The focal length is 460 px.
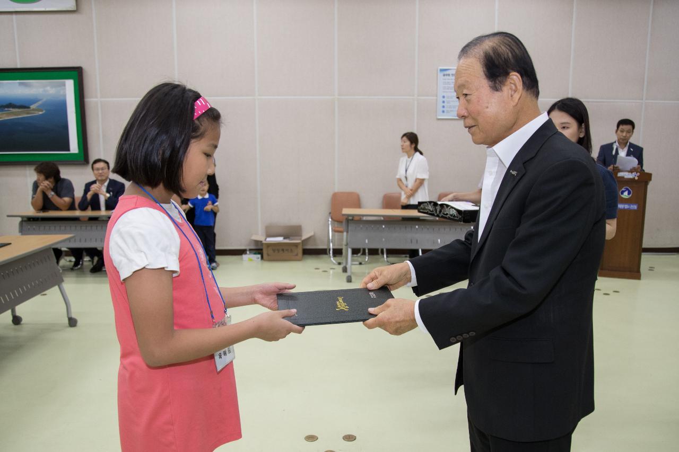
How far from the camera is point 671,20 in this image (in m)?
6.81

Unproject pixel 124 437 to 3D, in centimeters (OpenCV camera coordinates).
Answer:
(-53, 52, 114)

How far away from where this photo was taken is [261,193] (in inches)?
274

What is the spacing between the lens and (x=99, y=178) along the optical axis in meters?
5.92

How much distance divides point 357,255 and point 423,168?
1784 mm

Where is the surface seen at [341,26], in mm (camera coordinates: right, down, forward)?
(34, -2874, 6688)

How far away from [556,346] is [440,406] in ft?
5.87

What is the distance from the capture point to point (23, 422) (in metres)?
2.55

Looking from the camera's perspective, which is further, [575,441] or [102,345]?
[102,345]

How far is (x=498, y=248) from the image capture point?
1.14m

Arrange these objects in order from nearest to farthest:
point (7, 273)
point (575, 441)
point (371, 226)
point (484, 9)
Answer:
point (575, 441) → point (7, 273) → point (371, 226) → point (484, 9)

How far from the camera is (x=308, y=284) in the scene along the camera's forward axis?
5.25 meters

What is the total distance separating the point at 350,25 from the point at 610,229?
5156 millimetres

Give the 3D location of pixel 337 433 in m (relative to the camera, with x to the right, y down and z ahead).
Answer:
(-0.01, 1.07, 2.40)

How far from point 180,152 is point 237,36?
6255mm

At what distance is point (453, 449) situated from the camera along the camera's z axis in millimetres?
2277

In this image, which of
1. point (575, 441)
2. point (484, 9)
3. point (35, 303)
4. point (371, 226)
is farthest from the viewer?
point (484, 9)

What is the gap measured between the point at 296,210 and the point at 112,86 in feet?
10.5

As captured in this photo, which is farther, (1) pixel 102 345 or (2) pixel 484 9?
(2) pixel 484 9

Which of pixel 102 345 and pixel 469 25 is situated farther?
pixel 469 25

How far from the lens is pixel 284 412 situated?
2.62 meters

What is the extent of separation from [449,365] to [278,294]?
2144mm

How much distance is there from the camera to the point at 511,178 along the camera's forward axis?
1154 millimetres
